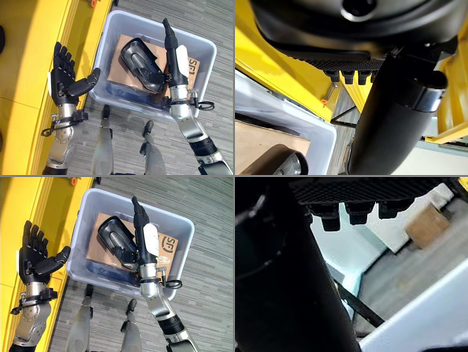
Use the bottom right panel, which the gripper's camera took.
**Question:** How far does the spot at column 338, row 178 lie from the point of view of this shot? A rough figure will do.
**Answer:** 2 in

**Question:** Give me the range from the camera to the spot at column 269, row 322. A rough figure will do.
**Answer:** 2 in

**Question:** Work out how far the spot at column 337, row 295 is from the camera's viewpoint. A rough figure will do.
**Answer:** 3 in

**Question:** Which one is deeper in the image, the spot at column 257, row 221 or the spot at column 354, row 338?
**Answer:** the spot at column 354, row 338

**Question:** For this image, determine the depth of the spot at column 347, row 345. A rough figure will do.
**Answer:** 3 in

